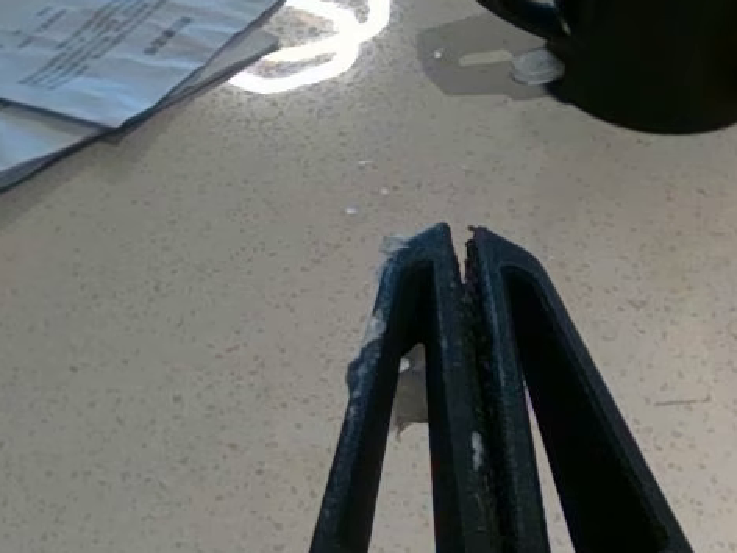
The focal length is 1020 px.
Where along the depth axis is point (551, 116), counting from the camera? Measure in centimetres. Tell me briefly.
From the viewpoint of this photo, point (551, 116) is 58.7 centimetres away.

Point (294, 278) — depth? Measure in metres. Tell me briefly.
The z-distance from the camera to point (294, 278) is 0.496 metres.

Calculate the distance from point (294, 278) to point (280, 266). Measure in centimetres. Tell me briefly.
Measured point to point, point (294, 278) and point (280, 266) are 1.2 centimetres apart.

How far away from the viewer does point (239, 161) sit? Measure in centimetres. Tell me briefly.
The distance between the lens and point (239, 161) is 56.0 centimetres.

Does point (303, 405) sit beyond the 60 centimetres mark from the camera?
no

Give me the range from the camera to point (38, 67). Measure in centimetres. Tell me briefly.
The z-distance from the camera to point (38, 67) is 60.9 centimetres.

